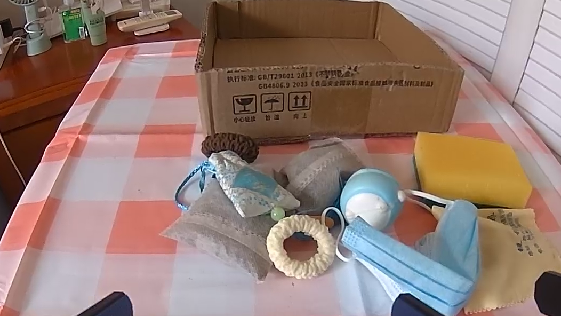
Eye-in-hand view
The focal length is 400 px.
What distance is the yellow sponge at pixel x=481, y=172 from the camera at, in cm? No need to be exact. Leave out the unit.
30
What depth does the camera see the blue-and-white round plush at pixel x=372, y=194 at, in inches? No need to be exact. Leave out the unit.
11
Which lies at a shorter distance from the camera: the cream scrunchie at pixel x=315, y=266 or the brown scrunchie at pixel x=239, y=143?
cream scrunchie
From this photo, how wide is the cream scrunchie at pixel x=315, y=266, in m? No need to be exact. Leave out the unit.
0.04
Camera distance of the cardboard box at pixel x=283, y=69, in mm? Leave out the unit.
319
